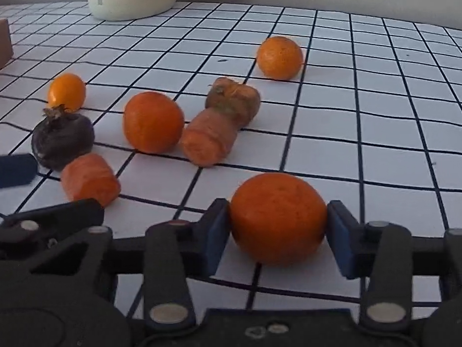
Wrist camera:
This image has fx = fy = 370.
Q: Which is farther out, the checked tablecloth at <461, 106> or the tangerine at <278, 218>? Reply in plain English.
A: Between the checked tablecloth at <461, 106> and the tangerine at <278, 218>, the more distant from the lens is the checked tablecloth.
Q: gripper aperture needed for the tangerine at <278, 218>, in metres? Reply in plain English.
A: The tangerine at <278, 218> has a width of 0.035 metres.
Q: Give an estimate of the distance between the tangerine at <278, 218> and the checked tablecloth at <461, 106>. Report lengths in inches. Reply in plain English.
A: Straight-line distance, the tangerine at <278, 218> to the checked tablecloth at <461, 106>: 9.6 inches.
